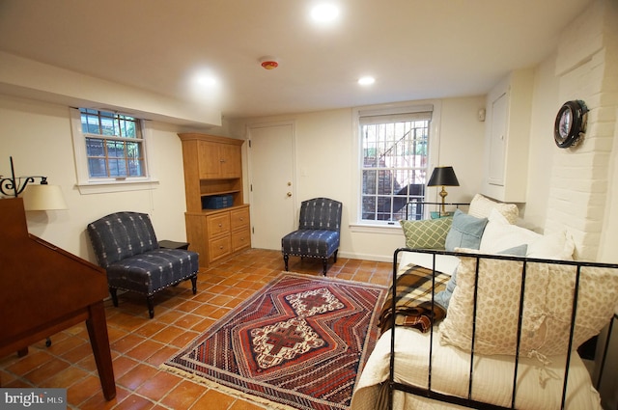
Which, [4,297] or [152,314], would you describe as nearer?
[4,297]

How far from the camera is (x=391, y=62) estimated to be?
7.63ft

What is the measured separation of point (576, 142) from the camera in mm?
1611

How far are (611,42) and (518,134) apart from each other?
1165 mm

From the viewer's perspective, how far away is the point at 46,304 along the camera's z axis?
1.41 m

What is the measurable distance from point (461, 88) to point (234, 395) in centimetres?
372

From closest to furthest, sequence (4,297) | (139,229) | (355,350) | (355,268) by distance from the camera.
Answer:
(4,297) → (355,350) → (139,229) → (355,268)

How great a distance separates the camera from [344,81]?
281 centimetres

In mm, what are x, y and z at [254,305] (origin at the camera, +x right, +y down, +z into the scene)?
(-575, 1058, 2801)

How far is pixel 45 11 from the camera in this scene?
4.97ft

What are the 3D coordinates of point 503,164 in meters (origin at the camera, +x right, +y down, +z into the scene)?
(1.92, -0.40, 2.63)

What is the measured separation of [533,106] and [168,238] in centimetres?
447

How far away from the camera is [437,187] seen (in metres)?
3.77

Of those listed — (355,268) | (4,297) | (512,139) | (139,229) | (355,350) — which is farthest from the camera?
(355,268)

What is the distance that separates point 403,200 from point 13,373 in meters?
4.35

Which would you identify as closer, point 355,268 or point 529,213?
point 529,213

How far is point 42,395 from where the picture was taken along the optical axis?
1668mm

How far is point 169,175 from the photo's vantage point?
3779mm

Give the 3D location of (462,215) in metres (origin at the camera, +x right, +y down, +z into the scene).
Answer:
(1.54, 0.11, 2.67)

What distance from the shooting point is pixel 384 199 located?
4.17 meters

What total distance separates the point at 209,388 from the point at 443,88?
12.0 feet

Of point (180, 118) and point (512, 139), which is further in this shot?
point (180, 118)

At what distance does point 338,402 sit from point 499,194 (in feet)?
8.07
